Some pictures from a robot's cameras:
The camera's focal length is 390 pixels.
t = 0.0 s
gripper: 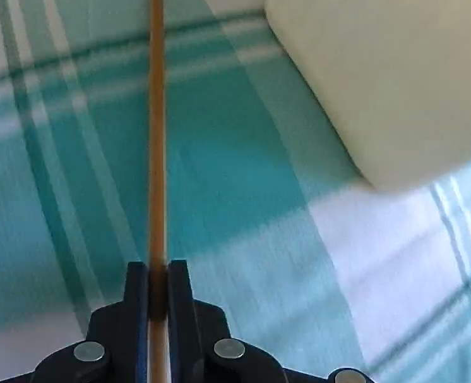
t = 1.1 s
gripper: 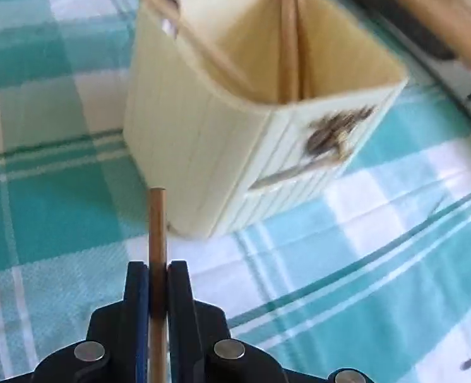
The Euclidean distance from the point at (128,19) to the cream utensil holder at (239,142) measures 30.0 cm.
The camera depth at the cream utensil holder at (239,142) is 20.3 cm.
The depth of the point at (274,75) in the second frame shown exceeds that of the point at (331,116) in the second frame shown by 8.4 cm.
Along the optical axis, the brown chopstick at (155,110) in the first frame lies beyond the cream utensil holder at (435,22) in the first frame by 2.9 cm.
